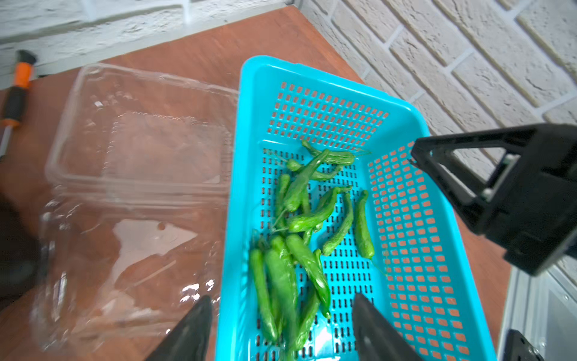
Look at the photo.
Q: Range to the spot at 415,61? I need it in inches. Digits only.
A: 17.4
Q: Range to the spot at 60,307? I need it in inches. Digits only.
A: 7.2
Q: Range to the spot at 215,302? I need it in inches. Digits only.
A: 8.8
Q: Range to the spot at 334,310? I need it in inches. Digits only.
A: 10.2
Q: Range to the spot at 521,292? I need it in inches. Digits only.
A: 15.9
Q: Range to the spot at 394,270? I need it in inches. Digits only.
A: 11.5
